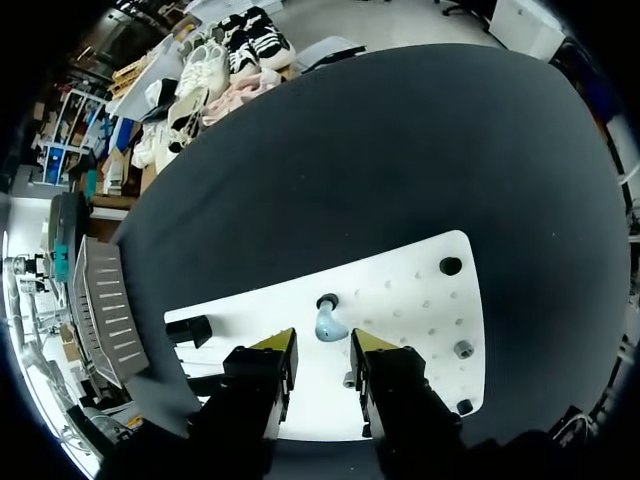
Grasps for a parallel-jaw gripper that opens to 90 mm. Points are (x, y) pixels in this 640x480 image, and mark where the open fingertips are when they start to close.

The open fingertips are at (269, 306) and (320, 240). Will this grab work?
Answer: No

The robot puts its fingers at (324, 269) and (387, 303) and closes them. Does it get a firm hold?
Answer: No

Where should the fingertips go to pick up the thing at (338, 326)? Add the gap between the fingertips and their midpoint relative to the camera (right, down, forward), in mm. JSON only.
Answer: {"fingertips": [[311, 329], [355, 294]], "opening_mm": 38, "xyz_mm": [5, 38, 127]}

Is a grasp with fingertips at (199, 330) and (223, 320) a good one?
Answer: Yes

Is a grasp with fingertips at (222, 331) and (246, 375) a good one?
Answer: No

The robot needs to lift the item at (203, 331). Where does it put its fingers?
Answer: [[201, 302], [221, 348]]

